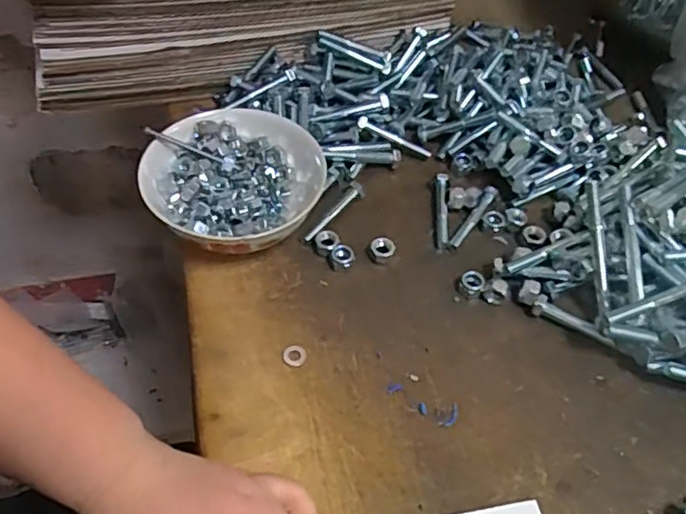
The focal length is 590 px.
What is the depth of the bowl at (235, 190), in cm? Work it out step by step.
Edges: (136, 178), (327, 178)
True span ≈ 14.6 cm
Span in the image = 327 - 136 = 191 px
Distance = focal length × true span / span in the image = 590 × 14.6 / 191 = 45.1 cm
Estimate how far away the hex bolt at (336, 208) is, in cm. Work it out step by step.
Edges: (359, 183), (306, 242)
True span ≈ 6.4 cm
Span in the image = √((359 - 306)² + (242 - 183)²) = 79 px
Distance = focal length × true span / span in the image = 590 × 6.4 / 79 = 47.8 cm
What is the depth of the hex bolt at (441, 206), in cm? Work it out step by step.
Edges: (441, 172), (441, 250)
True span ≈ 6.4 cm
Span in the image = 250 - 172 = 78 px
Distance = focal length × true span / span in the image = 590 × 6.4 / 78 = 48.4 cm
